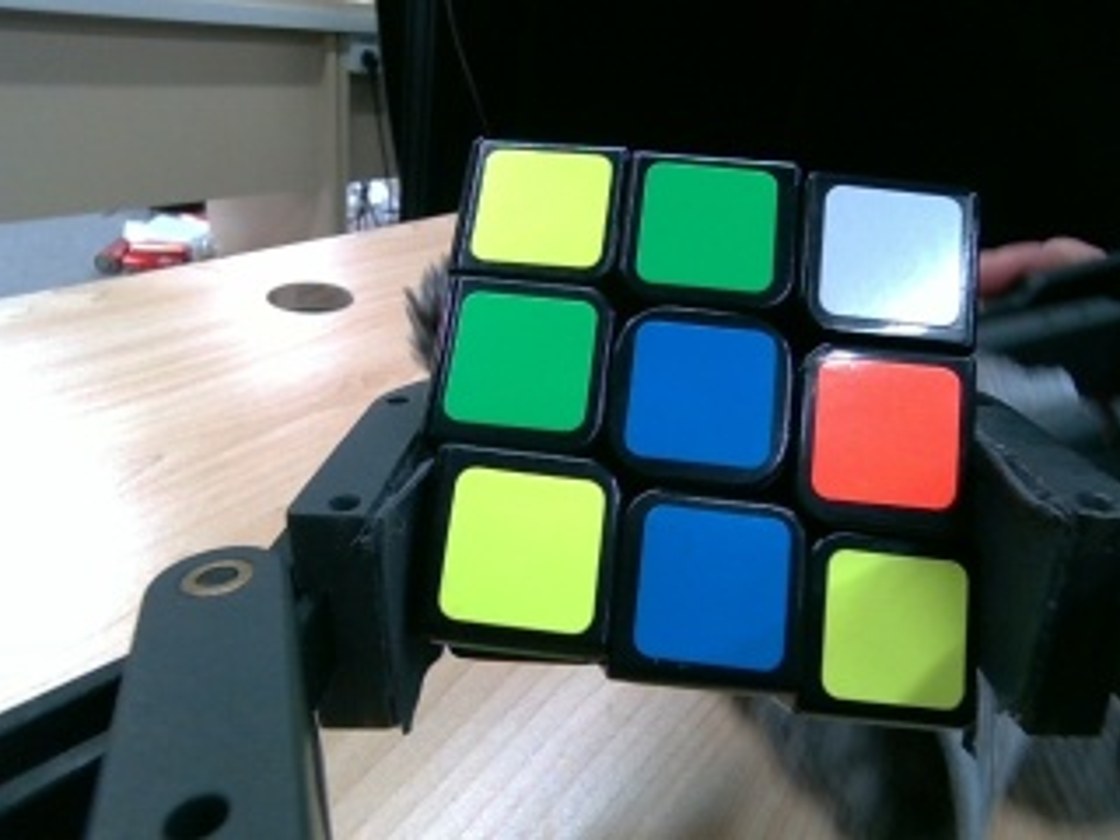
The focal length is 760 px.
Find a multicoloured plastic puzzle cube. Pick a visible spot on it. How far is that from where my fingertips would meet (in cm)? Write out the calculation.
Where the fingertips would meet: pixel (665, 470), depth ≈ 11.4 cm
Multicoloured plastic puzzle cube: pixel (701, 411), depth ≈ 9.1 cm
Ahead = object depth − fingertip depth = 9.1 − 11.4 = -2.3 cm
Right of the fingertips ≈ 0.2 cm
Down from the fingertips ≈ -0.8 cm
Distance = √(ahead² + right² + down²) = √((-2.3)² + 0.2² + (-0.8)²) = 2.4 cm
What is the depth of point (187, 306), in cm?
41.7
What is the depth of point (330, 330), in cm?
42.0
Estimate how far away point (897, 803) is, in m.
0.214
